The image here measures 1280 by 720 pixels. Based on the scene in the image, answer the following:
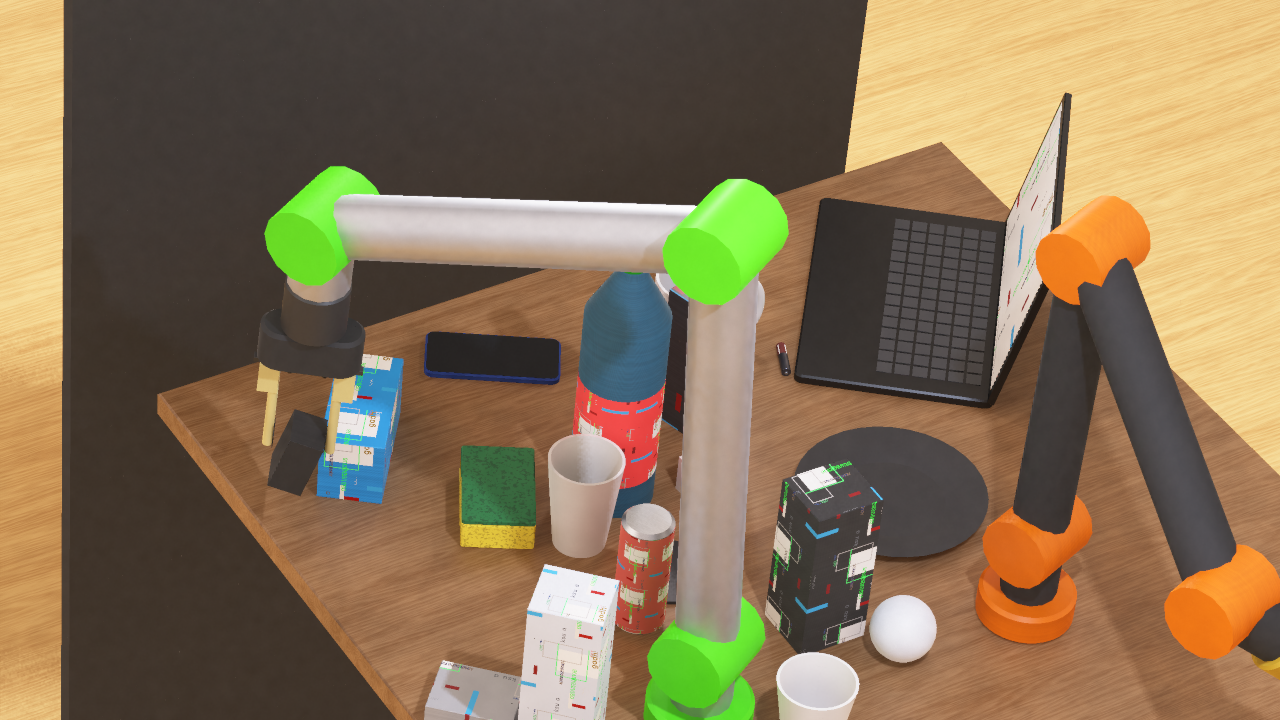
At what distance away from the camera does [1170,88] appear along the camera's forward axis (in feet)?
23.320

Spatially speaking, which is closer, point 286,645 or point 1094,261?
point 1094,261

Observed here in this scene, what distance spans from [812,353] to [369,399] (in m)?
0.505

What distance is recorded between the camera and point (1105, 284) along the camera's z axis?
450.3cm

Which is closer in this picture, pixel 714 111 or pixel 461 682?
pixel 461 682

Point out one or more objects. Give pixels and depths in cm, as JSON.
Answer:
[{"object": "laptop", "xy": [929, 291], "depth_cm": 520.8}, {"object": "block", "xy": [297, 452], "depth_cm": 475.0}]

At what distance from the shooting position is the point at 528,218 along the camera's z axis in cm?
441.5

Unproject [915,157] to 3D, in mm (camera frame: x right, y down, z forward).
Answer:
(308, -226, 5409)

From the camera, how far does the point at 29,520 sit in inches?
243.95

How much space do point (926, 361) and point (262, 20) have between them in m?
0.785

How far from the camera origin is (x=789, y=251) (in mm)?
5262

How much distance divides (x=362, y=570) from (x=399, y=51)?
634 mm

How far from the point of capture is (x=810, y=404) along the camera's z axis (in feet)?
16.629

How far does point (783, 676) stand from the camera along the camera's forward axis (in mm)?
4656

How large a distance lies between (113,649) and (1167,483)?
151.6 cm

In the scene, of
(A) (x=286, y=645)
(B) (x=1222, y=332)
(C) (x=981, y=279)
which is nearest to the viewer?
(C) (x=981, y=279)

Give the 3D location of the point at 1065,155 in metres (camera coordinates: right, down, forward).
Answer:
(0.449, -0.216, 5.109)

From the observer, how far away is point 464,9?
5168mm
